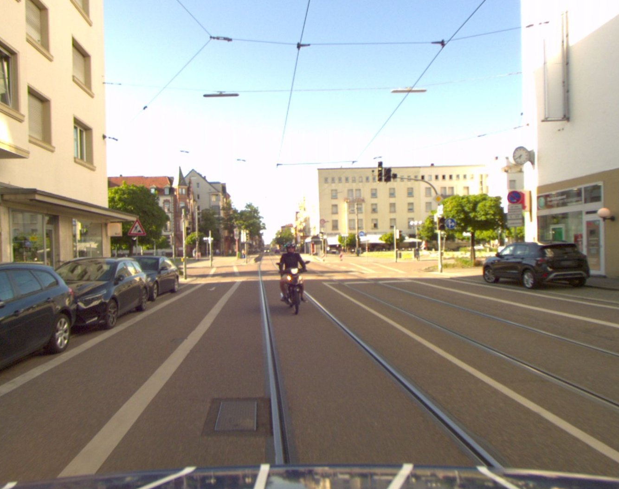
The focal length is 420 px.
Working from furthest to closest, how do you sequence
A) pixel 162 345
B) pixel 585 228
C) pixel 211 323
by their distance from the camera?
1. pixel 585 228
2. pixel 211 323
3. pixel 162 345

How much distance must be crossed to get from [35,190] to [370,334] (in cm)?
1170

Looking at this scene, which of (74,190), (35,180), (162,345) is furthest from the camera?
(74,190)

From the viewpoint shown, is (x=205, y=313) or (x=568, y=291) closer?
(x=205, y=313)

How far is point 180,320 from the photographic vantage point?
32.8 ft

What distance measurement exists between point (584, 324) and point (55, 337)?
980 cm

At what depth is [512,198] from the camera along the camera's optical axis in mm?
19738

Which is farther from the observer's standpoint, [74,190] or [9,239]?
[74,190]

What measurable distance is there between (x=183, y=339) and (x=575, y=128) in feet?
58.3

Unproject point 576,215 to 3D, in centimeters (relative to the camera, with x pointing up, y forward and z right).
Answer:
(120, 1909, 1103)

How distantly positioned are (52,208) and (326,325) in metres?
9.22

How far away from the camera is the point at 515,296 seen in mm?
13743

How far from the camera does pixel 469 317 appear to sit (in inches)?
401

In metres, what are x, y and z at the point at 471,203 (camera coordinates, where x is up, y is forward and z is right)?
(2.41, 26.93, 9.60)

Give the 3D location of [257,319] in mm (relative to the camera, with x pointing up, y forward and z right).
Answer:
(-1778, 9867, -1293)

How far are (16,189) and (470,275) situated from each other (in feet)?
64.2

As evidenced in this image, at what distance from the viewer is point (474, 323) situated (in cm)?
933

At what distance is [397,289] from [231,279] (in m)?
10.1

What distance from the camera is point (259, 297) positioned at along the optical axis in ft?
46.9

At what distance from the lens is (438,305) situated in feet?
39.3

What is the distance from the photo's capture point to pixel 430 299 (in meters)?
13.3

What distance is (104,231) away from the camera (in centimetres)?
1851
